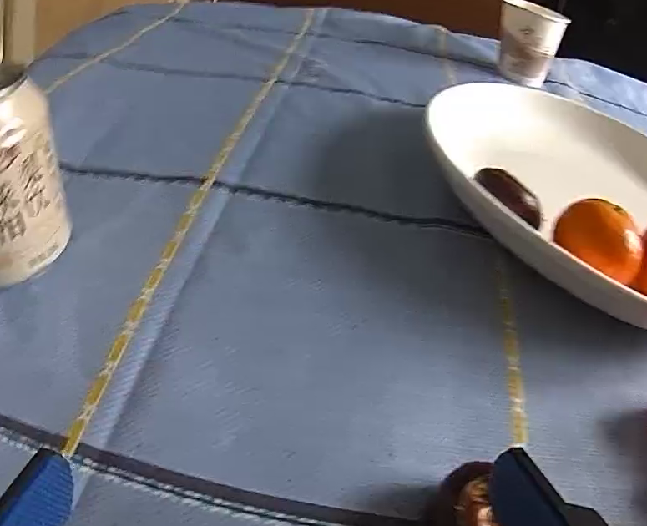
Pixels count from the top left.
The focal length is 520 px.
Input: What depth does the camera see the spot at pixel (320, 167) at?
[A] 30.4 centimetres [B] 20.8 centimetres
Output: A
Input: What depth does the camera see the spot at pixel (137, 322) at?
[A] 40.3 centimetres [B] 19.8 centimetres [C] 9.8 centimetres
Output: B
Input: Say the depth of the spot at pixel (549, 176).
[A] 11.3 centimetres [B] 23.0 centimetres [C] 33.0 centimetres [D] 16.1 centimetres
Output: C
Input: Give me the range from the camera to the spot at pixel (563, 53).
[A] 115.7 centimetres [B] 253.9 centimetres [C] 557.4 centimetres
Output: A
Input: If I drew a straight line from the spot at pixel (549, 176) to the spot at pixel (116, 362), how long would it be?
[A] 4.0 centimetres [B] 29.6 centimetres [C] 7.7 centimetres [D] 15.1 centimetres
Output: B
Input: Can you tell how far the spot at pixel (116, 362) is from the camera?
[A] 10.1 centimetres [B] 5.6 centimetres [C] 32.8 centimetres [D] 18.2 centimetres
Output: D
Input: distance camera the spot at pixel (228, 126)
[A] 6.2 centimetres [B] 18.9 centimetres [C] 10.8 centimetres [D] 33.2 centimetres
Output: D
